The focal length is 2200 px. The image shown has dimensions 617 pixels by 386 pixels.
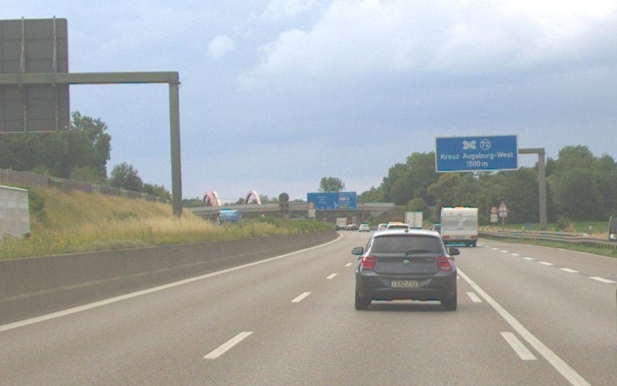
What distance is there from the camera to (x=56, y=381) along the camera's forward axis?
20741mm

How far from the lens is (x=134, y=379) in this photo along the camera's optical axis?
20829 millimetres

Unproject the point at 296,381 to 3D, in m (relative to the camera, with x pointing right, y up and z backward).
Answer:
(-0.12, -1.76, -20.67)

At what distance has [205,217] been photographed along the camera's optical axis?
7501cm

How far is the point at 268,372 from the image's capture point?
21949mm

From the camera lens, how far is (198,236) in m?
65.9

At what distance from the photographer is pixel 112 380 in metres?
20.8

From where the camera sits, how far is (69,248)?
43.0m

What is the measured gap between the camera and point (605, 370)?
2216 centimetres

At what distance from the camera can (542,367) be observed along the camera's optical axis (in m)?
22.6

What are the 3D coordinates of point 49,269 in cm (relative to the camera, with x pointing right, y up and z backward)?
(-449, -133, -3846)
